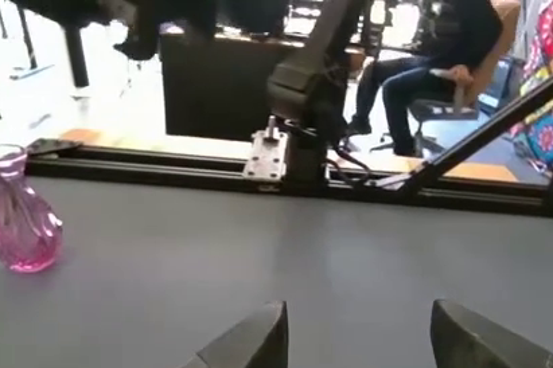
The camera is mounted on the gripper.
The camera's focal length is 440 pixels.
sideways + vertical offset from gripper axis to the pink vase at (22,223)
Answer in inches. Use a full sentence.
In the gripper's frame, pointing the fingers straight at the pink vase at (22,223) calls for a shift of 10.7 in to the left and 2.2 in down.
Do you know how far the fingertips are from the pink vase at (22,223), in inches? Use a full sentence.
The pink vase at (22,223) is located 15.1 in from the end effector's fingertips.
